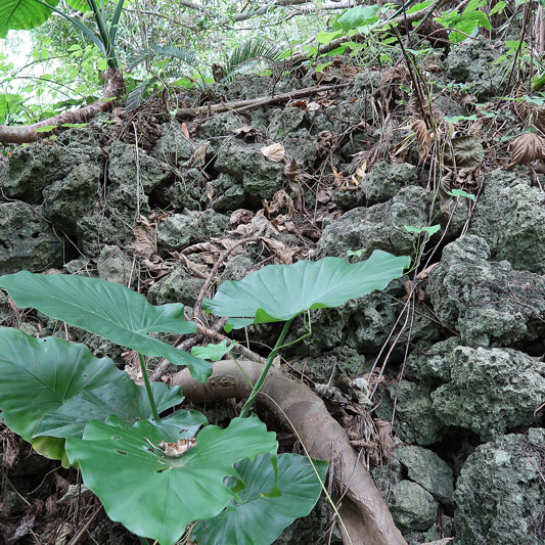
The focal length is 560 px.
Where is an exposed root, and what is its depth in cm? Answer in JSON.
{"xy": [314, 439], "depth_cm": 112.6}
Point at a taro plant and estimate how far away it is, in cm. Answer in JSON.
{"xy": [143, 419], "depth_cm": 96.9}
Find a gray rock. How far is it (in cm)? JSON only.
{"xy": [489, 297], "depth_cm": 123.3}
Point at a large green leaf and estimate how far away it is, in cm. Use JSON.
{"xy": [58, 388], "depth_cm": 103.3}
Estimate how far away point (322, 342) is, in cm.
135.2
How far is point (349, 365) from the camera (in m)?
1.328
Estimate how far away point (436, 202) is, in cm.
150.6
